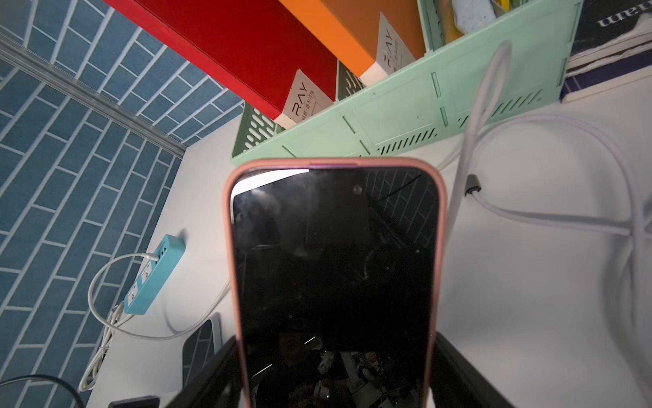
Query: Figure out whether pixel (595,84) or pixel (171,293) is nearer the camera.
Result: Pixel (595,84)
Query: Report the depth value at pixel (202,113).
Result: Roughly 615mm
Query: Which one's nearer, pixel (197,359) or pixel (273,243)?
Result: Pixel (273,243)
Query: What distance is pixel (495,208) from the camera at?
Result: Roughly 187mm
